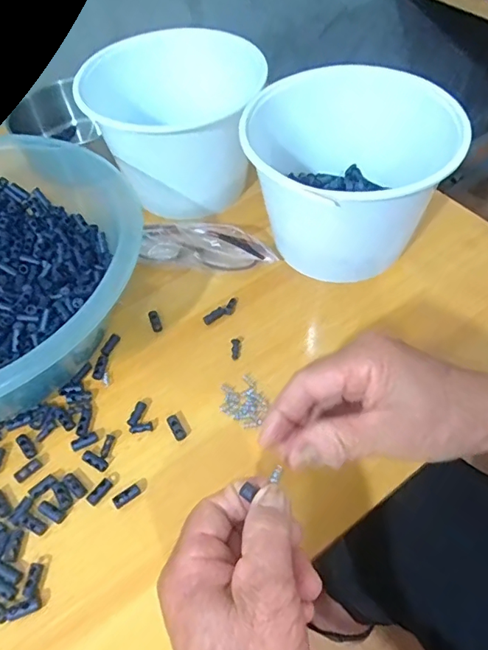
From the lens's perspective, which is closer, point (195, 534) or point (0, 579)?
point (195, 534)

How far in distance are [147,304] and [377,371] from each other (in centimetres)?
23.1

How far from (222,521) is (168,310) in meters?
0.207

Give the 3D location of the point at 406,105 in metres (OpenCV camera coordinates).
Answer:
(0.133, -0.179, 0.403)

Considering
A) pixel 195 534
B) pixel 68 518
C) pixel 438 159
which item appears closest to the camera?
pixel 195 534

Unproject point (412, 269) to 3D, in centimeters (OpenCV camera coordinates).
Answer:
(14.7, -4.9, 43.2)

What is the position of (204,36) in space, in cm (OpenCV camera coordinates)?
(-3.5, -25.7, 44.0)

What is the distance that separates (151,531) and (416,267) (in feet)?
0.990

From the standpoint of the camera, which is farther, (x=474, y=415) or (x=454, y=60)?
(x=454, y=60)

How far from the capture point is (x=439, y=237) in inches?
17.92

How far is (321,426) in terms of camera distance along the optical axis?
249 millimetres

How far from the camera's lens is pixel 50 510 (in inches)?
12.78

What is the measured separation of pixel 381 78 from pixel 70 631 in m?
0.447

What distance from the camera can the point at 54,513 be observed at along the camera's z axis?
1.061 ft

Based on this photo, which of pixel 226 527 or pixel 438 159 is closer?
pixel 226 527

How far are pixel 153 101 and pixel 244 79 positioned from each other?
0.096 metres

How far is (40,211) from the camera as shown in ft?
1.451

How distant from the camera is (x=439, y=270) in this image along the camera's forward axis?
43.3 centimetres

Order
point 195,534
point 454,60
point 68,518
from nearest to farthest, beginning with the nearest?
point 195,534
point 68,518
point 454,60

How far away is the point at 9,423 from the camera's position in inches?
14.18

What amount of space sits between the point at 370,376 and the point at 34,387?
9.55 inches

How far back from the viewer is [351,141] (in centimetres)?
45.2

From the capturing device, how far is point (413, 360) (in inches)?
9.85
